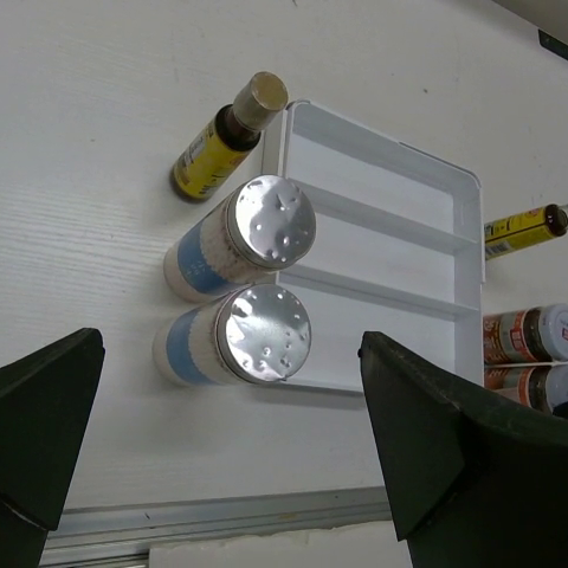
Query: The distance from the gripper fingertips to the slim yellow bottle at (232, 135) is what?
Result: 0.216m
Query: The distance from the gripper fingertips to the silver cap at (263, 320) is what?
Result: 0.117m
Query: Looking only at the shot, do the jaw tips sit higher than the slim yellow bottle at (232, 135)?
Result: no
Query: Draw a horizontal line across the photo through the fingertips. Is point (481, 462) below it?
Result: yes
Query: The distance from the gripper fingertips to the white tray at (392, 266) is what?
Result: 0.399m
